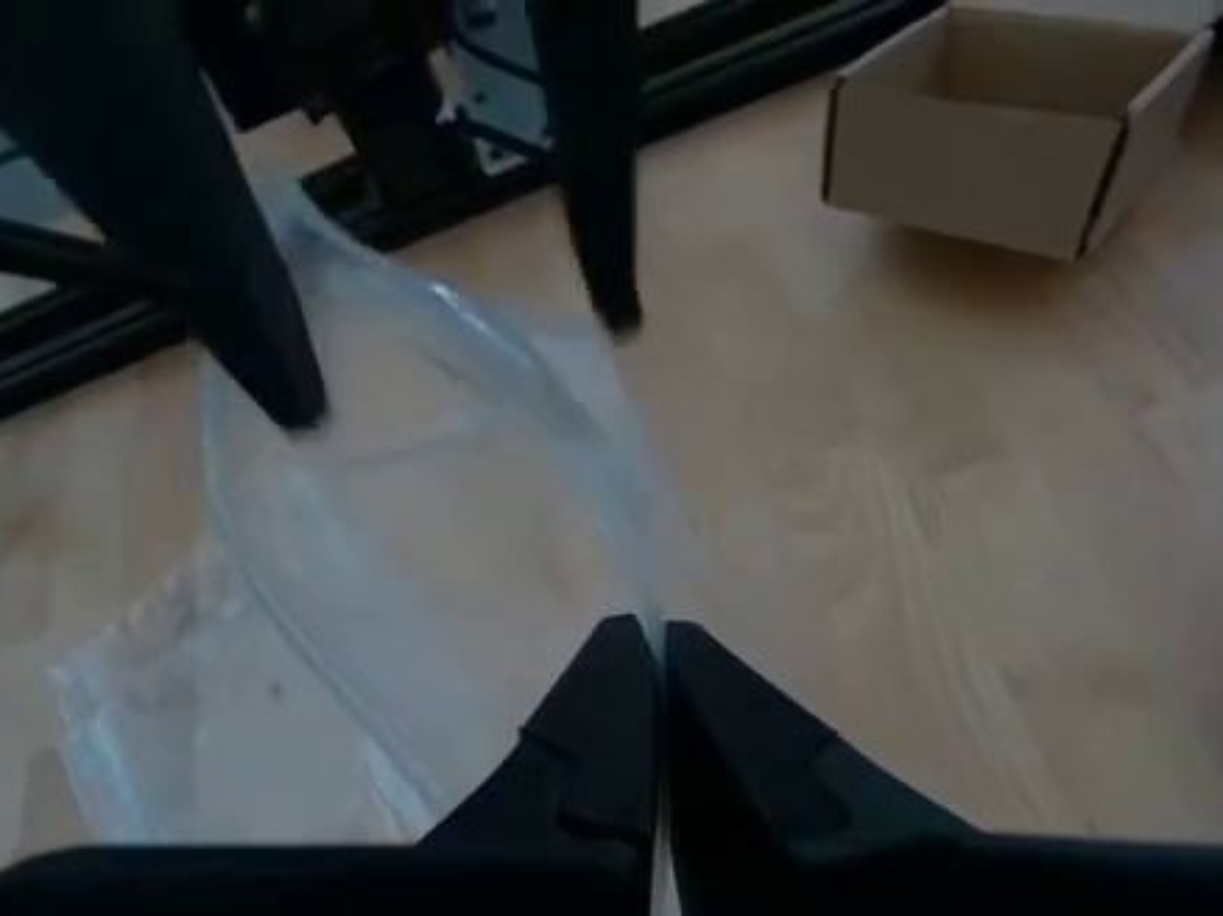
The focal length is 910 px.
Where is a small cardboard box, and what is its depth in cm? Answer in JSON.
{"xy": [1003, 115], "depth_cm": 31.1}
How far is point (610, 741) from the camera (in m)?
0.07
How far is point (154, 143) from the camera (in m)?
0.10
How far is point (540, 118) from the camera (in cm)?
46.9
